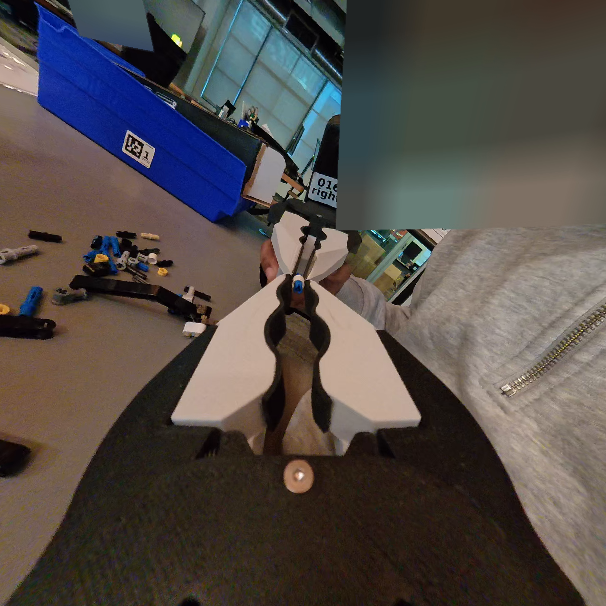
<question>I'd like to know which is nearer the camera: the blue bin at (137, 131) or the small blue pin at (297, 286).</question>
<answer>It looks like the small blue pin is nearer.</answer>
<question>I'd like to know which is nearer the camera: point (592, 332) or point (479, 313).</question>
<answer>It looks like point (592, 332) is nearer.</answer>
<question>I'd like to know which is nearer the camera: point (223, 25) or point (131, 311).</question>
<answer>It looks like point (131, 311) is nearer.</answer>
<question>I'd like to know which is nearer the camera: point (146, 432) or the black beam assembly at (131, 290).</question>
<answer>It looks like point (146, 432) is nearer.</answer>
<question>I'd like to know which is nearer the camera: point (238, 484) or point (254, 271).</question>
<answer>It looks like point (238, 484) is nearer.</answer>
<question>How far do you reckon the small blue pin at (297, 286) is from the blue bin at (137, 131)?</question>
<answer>The distance is about 377 mm.</answer>
